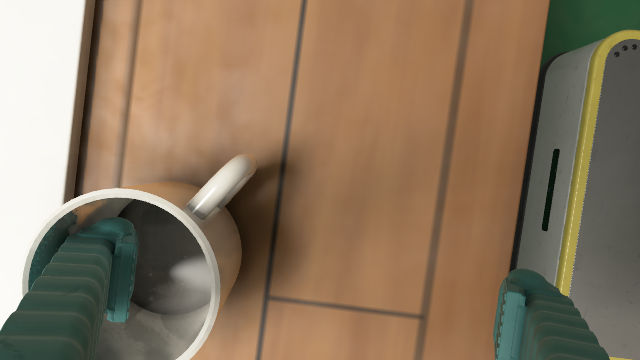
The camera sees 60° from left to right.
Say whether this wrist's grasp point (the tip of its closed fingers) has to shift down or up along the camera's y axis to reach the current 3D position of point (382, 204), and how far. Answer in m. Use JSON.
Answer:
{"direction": "up", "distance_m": 0.042}

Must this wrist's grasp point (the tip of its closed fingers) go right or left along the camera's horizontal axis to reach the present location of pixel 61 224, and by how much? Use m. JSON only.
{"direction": "left", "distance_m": 0.118}

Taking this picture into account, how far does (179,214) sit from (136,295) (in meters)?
0.119

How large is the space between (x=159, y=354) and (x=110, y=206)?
86mm

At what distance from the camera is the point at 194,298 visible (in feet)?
1.107

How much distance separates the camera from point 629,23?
3.625 feet

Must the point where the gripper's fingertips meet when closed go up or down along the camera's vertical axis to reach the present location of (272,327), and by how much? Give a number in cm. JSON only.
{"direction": "down", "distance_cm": 3.5}

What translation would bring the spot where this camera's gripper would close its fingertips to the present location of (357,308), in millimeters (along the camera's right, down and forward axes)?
(25, 23, 48)

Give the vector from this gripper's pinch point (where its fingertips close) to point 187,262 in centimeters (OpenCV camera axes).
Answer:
(-7.9, -0.7, 3.9)

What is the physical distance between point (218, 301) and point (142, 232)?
0.110m

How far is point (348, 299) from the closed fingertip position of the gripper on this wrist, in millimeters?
54

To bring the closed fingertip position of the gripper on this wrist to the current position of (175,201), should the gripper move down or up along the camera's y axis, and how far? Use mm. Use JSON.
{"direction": "up", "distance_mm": 47}

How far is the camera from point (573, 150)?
2.836ft

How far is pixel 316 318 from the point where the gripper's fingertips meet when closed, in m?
0.056

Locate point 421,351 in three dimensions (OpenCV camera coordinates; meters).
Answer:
(0.064, 0.108, 0.347)

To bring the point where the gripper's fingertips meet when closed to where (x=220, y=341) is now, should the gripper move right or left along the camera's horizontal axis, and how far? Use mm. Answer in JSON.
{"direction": "left", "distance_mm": 61}

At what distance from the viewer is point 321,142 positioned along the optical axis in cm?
34.0

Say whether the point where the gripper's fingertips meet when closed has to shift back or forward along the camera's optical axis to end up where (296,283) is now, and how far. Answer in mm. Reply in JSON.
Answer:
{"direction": "forward", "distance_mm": 46}

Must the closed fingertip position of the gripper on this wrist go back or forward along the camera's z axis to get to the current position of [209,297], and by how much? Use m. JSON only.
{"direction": "forward", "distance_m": 0.040}

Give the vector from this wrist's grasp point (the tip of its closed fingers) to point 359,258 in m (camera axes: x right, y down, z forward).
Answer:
(0.026, -0.008, 0.046)
